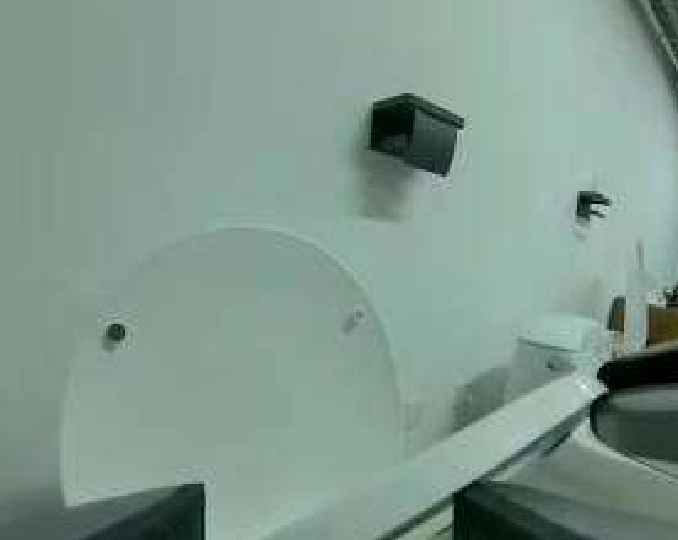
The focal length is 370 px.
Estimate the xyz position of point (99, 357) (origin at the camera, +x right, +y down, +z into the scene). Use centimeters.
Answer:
(-19.5, 6.8, 26.5)

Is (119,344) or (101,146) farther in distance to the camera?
(101,146)

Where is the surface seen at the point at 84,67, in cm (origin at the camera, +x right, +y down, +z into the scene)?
(-36.4, -30.3, 44.6)

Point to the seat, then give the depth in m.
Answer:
(384,506), 0.078 m

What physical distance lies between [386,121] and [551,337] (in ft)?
2.271

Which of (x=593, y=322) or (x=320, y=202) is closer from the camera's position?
(x=320, y=202)

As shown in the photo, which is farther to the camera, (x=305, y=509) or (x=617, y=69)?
(x=617, y=69)

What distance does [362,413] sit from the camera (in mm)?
413

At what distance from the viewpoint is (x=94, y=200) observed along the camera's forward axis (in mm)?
488

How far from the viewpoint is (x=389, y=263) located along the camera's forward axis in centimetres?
83.7

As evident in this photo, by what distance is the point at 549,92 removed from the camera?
1.158m

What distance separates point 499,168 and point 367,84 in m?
0.519

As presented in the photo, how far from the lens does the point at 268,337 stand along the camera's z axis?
1.187 feet

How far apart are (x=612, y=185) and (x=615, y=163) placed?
0.396 feet

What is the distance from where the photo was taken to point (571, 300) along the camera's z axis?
4.975ft

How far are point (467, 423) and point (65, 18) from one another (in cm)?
143.5

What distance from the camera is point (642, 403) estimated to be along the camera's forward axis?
125 millimetres

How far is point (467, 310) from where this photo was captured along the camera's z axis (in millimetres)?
1047
